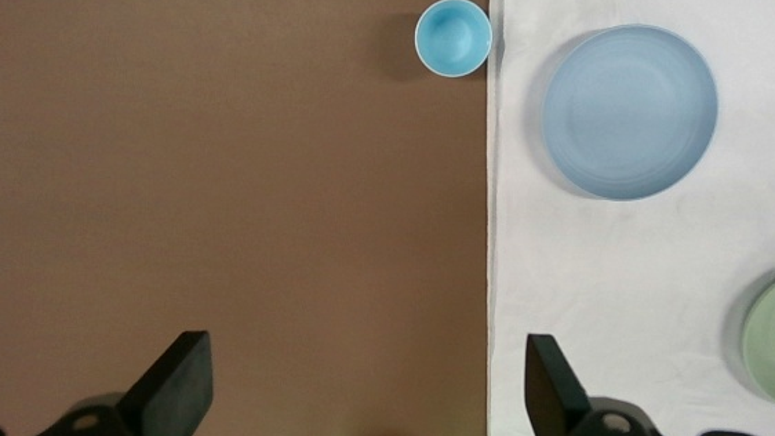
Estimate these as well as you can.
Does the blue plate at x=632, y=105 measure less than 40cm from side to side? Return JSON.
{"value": true}
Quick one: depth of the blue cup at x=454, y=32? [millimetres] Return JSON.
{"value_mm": 593}
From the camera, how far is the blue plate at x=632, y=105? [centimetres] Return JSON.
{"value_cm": 61.2}
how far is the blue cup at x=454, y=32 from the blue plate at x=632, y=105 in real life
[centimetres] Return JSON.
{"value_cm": 22.2}
